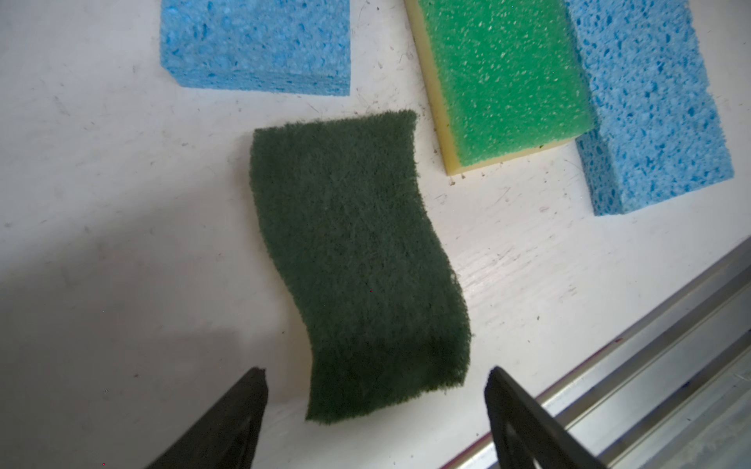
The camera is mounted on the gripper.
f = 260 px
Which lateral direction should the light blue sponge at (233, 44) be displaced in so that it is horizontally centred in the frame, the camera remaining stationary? right
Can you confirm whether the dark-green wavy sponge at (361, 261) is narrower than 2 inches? nope
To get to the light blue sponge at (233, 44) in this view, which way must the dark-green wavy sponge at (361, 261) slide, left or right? left
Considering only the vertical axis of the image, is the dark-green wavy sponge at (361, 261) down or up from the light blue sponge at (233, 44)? down
